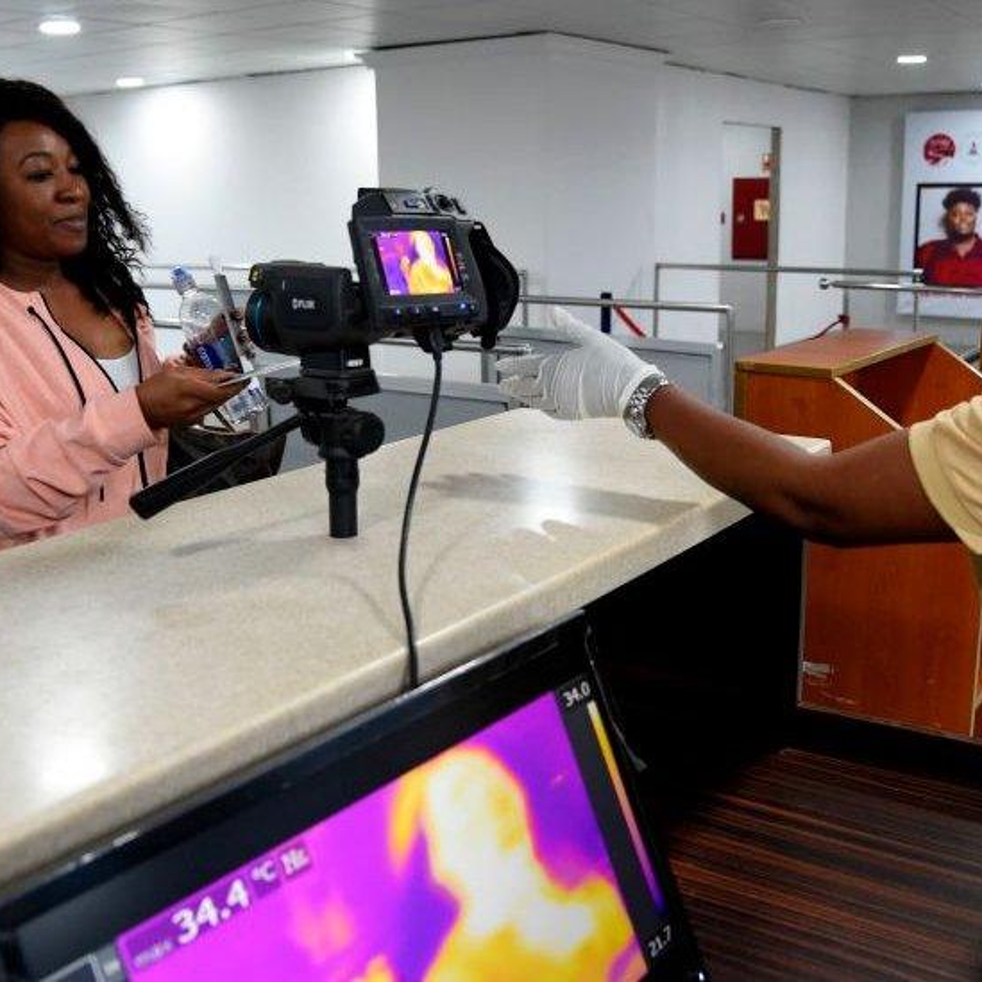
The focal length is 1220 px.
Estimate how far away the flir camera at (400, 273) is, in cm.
102.1
